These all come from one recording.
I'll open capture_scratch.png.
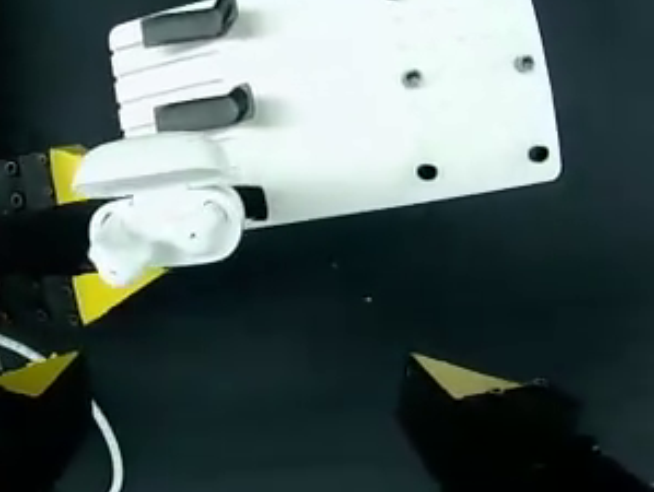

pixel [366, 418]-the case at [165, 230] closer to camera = The case at [165, 230]
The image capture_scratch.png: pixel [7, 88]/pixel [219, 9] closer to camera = Pixel [219, 9]
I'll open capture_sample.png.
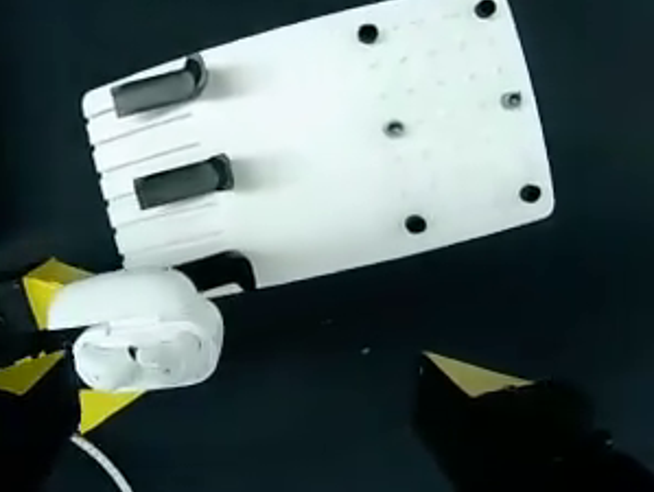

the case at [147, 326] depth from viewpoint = 126 mm
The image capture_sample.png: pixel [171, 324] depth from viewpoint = 128 mm
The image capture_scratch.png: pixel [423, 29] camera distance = 271 mm
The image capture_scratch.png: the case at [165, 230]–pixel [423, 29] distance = 224 mm
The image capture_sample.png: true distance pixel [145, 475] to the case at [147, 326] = 319 mm
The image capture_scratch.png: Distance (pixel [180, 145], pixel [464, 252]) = 238 mm
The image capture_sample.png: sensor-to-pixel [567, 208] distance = 293 mm
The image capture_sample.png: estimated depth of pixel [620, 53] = 266 mm
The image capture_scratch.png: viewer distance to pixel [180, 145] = 121 mm
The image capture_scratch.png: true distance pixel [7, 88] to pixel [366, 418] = 398 mm
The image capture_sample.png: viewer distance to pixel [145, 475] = 361 mm
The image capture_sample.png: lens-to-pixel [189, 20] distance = 272 mm
